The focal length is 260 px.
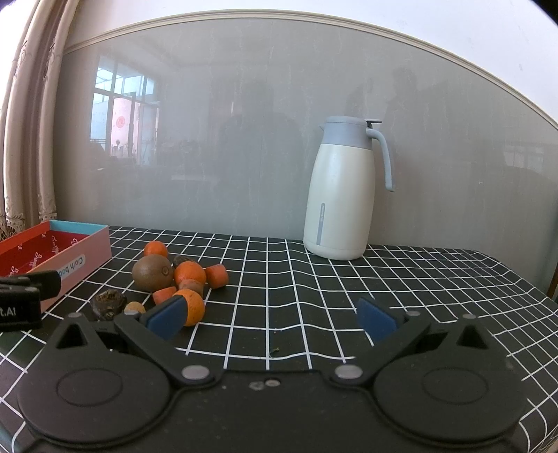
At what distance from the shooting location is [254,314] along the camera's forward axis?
298 mm

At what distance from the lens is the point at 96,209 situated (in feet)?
1.881

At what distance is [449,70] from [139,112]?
2.649 ft

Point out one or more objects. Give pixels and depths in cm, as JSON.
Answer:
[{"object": "white thermos jug", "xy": [344, 190], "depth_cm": 43.6}, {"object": "kiwi", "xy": [152, 273], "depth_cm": 29.0}, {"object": "orange", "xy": [194, 306], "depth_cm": 25.4}]

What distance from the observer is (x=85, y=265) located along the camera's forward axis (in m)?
0.310

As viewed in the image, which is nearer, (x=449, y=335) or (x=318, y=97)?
(x=449, y=335)

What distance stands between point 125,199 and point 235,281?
0.402 meters

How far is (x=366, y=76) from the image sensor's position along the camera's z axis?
48.9cm

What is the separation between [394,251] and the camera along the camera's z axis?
1.801ft

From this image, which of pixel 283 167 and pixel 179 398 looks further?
pixel 283 167

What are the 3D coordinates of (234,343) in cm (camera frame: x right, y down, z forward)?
(-4.0, 10.6, 24.6)

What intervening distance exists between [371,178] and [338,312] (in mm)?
256

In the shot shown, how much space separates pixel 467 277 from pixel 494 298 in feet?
0.305

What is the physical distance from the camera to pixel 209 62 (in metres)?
0.482

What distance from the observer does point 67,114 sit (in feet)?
1.628

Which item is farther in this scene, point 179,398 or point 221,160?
point 221,160

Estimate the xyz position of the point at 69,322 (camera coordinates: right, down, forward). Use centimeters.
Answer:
(-7.1, 2.9, 6.6)

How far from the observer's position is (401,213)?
578 mm
